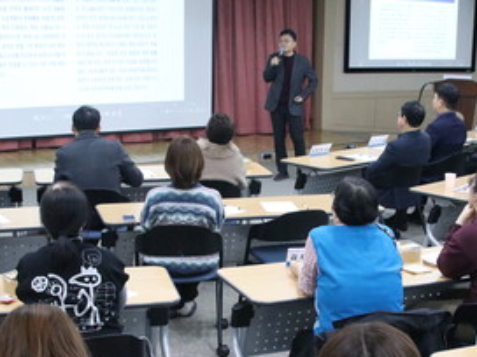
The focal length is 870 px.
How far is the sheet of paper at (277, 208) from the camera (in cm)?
532.4
